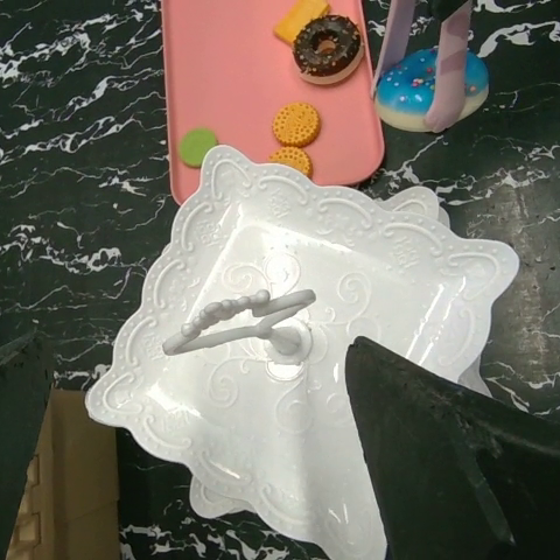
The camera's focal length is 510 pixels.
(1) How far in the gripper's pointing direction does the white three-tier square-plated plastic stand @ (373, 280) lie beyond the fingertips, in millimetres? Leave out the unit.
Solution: 59
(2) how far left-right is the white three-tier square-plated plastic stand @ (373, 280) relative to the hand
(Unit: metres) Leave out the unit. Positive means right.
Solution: 0.075
